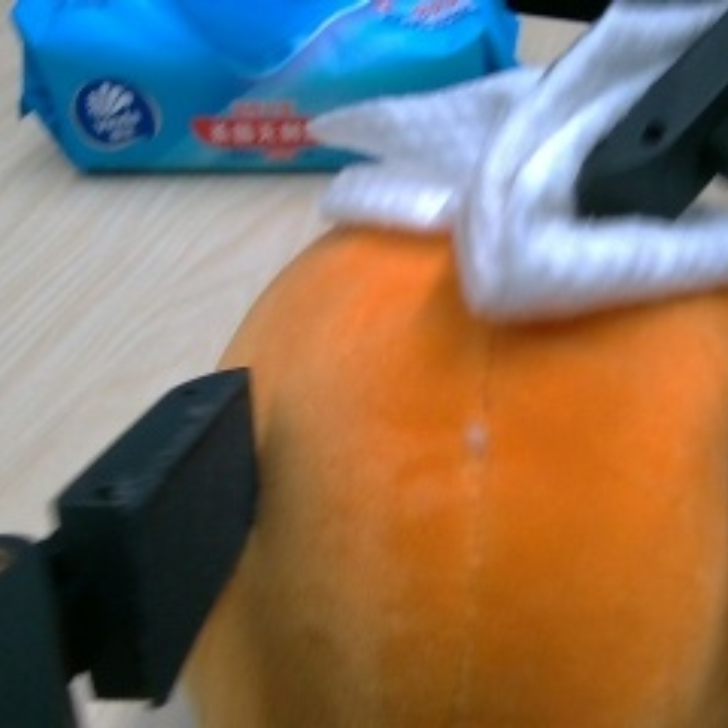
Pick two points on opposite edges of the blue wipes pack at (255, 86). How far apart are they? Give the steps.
True size ≈ 17.1 cm
Edges: (22, 86), (441, 86)
Size in the image = 441 - 22 = 419 px
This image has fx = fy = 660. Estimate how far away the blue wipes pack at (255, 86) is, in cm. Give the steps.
Distance = focal length × true size / size in the image = 660 × 17.1 / 419 = 26.9 cm
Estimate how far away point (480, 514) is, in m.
0.08
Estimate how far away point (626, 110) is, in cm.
9.0
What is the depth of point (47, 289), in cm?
24.8
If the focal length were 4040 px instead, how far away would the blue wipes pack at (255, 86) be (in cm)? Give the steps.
Distance = focal length × true size / size in the image = 4040 × 17.1 / 419 = 164.9 cm
